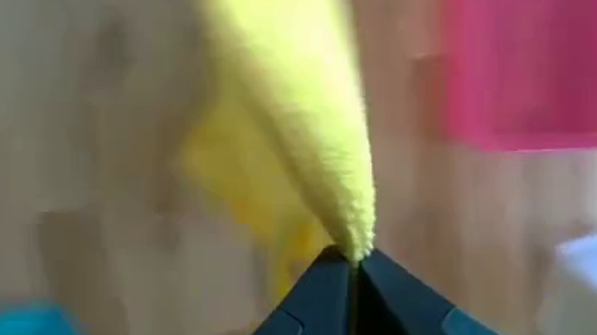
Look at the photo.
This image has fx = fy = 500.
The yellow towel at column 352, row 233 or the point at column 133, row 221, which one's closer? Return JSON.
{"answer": "yellow towel at column 352, row 233"}
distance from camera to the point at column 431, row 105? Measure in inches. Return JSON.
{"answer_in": 14.5}
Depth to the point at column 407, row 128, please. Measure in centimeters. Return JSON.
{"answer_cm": 36.6}
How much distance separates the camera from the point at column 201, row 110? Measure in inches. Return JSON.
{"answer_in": 12.9}
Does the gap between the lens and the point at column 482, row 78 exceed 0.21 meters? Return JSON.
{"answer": true}
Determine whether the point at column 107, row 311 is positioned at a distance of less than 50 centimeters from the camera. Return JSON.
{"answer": true}
